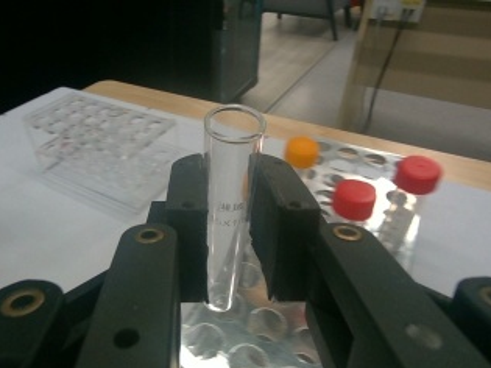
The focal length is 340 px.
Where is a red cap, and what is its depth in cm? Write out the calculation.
Position in the image: (418, 173)
Edges: (408, 192), (425, 158)
Span in pixels = √((425 − 408)² + (192 − 158)²) = 38 px
Real span ≈ 2.1 cm
Distance from the camera = focal length × real span ÷ span in pixels = 340 × 2.1 ÷ 38 = 18.8 cm
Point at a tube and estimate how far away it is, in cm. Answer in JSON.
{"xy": [229, 197], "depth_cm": 9.3}
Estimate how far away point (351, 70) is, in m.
1.464
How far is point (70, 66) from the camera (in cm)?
106.2
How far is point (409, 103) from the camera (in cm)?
206.7
